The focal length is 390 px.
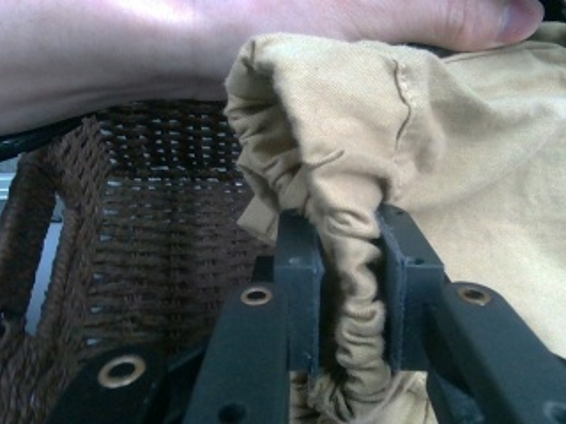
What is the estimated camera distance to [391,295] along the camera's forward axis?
75 mm

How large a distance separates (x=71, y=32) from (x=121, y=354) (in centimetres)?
11.6

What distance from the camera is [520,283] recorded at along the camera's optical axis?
12.2cm

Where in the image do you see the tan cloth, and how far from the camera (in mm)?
(347, 265), 78 mm

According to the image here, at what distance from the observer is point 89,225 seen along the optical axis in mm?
268

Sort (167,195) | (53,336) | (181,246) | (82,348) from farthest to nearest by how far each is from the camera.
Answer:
1. (167,195)
2. (181,246)
3. (82,348)
4. (53,336)

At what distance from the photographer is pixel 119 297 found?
272 mm

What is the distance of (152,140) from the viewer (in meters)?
0.316

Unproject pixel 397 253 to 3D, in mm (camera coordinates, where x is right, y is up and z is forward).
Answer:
(22, -8, 73)

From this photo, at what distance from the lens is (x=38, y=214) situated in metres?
0.191

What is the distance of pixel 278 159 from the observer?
93 millimetres

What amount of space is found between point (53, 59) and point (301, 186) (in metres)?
0.103

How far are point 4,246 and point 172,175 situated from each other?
186mm

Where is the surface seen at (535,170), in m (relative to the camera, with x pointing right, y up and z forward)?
(0.085, 0.014, 0.124)

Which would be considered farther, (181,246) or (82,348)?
(181,246)

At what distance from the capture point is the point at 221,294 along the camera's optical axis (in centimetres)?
28.5

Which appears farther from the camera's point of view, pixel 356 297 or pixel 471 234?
pixel 471 234

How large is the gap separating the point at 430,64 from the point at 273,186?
0.155 feet
